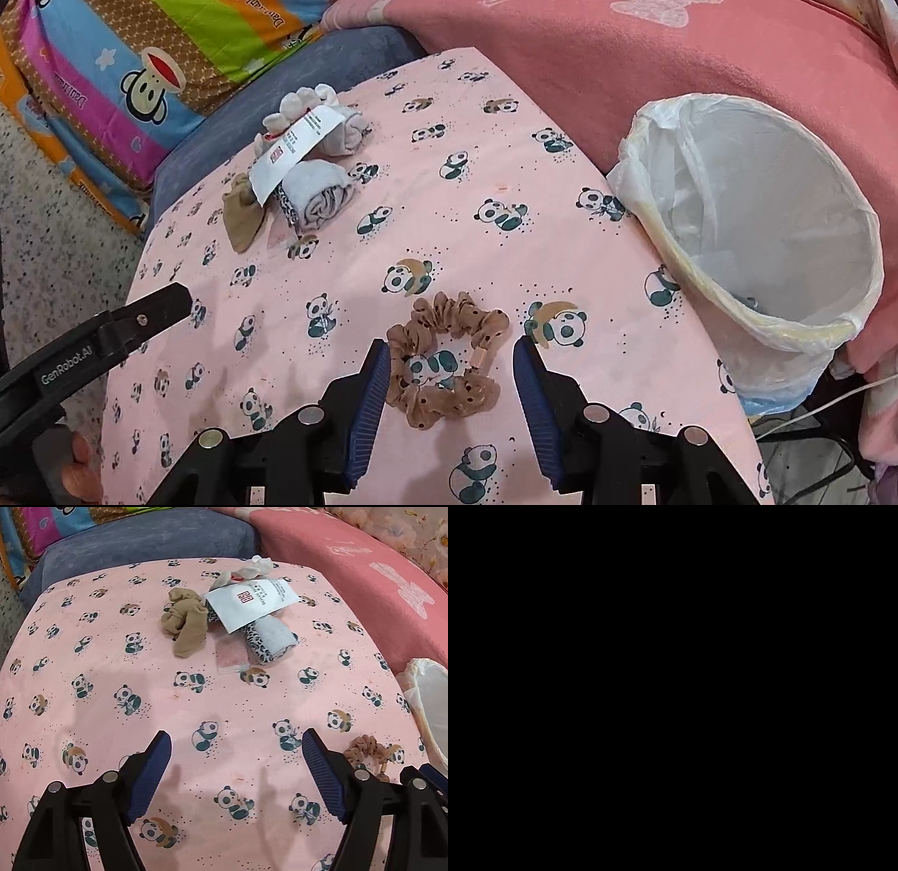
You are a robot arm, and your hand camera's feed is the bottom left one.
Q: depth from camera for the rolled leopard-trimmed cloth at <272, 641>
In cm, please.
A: 23.1 centimeters.
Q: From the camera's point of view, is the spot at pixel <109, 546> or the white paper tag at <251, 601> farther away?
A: The spot at pixel <109, 546>.
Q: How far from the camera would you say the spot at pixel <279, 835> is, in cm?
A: 16.2 centimeters.
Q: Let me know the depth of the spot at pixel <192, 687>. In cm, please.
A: 23.4 centimeters.
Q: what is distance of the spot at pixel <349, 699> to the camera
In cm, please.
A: 24.1 centimeters.
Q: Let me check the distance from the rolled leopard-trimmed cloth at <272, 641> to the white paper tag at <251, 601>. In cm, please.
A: 5.6 centimeters.
